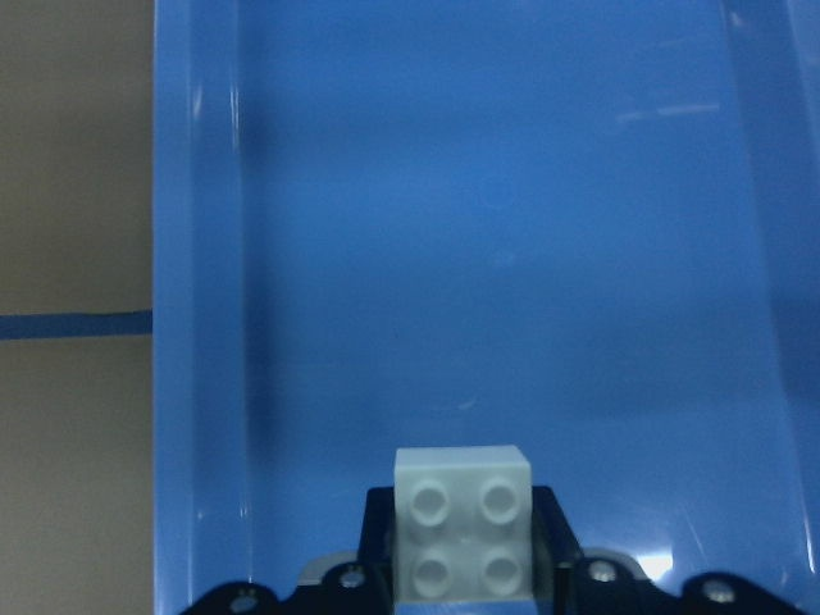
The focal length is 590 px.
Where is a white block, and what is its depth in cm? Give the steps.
Position in the image: (463, 547)
Edges: (396, 524), (529, 524)
Apparent size = 529 - 396 = 133 px
Real size ≈ 3.0 cm
Distance = focal length · real size / apparent size = 590 · 3.0 / 133 = 13.3 cm
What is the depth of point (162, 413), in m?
0.192
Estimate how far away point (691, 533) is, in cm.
21.3
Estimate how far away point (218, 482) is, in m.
0.212
